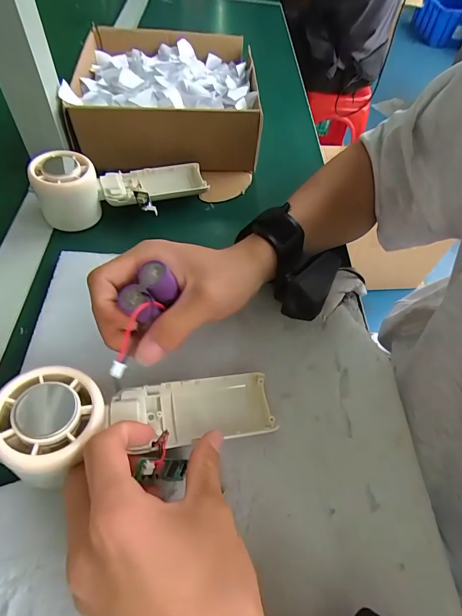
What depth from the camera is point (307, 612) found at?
0.19 m

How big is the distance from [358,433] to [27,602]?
0.22 metres

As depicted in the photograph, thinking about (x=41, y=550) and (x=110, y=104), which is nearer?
(x=41, y=550)

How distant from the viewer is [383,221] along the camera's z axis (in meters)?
0.34

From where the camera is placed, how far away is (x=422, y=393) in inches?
10.60

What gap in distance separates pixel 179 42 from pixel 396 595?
0.59 metres

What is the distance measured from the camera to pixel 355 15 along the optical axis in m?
1.04

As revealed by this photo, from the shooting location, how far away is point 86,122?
1.188ft

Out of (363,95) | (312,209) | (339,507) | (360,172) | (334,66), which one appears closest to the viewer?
(339,507)

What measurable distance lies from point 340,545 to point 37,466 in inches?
6.99

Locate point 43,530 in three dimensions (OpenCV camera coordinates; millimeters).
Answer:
(-108, 128, 201)

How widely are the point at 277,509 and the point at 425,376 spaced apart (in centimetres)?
14.8

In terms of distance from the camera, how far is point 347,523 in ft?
0.71

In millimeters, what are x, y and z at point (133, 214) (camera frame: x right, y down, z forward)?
(-100, -96, 359)

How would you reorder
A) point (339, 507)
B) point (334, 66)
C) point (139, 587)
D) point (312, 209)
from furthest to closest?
point (334, 66) > point (312, 209) > point (339, 507) > point (139, 587)

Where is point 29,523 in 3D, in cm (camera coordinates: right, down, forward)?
(-11.6, 12.4, 20.2)

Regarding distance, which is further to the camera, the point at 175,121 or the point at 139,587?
the point at 175,121

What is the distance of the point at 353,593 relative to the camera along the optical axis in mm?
199

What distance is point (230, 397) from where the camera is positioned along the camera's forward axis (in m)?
0.25

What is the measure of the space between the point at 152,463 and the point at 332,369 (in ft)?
0.49

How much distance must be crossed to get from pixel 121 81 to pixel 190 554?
1.401 feet

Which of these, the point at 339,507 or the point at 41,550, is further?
the point at 339,507

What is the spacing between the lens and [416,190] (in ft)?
0.98
